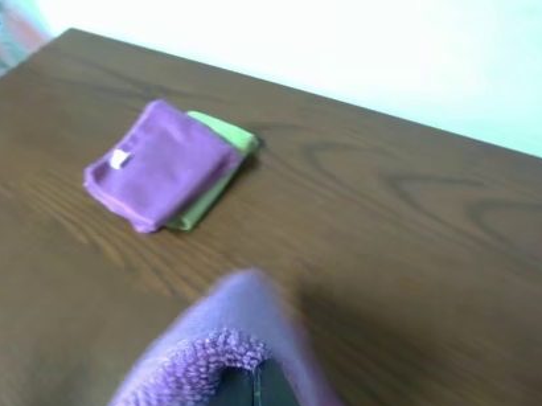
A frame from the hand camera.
Across, is the purple cloth at column 181, row 158 bigger than 6 cm?
A. Yes B. No

A

What depth does the camera see the purple cloth at column 181, row 158 at?
A. 24 cm B. 218 cm C. 50 cm D. 104 cm

C

How far are the purple cloth at column 181, row 158 and the green cloth at column 238, row 136 from each other?
A. 15 cm B. 8 cm

B

Please report the distance between the lens and the green cloth at column 238, row 136.
A. 53 cm B. 239 cm C. 88 cm D. 145 cm

A

